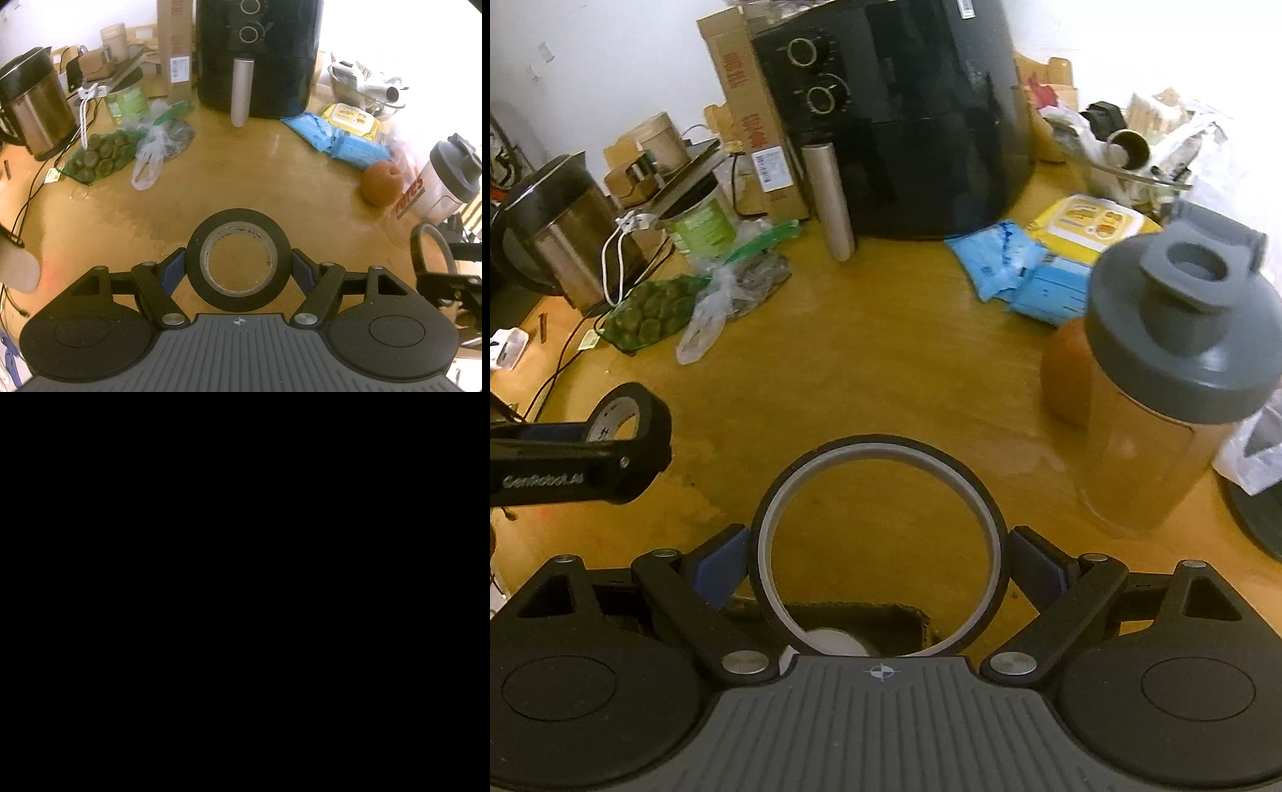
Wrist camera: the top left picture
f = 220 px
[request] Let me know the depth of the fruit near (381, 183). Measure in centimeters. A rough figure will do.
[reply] About 31 centimeters.
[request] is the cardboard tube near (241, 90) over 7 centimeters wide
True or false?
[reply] False
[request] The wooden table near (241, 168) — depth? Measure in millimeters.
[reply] It's roughly 377 millimeters from the lens.
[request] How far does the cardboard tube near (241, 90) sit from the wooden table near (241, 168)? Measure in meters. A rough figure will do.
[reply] About 0.14 meters, straight-line.
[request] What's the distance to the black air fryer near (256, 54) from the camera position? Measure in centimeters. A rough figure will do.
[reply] That's 33 centimeters.
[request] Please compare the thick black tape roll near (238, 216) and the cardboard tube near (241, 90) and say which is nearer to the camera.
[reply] The thick black tape roll.
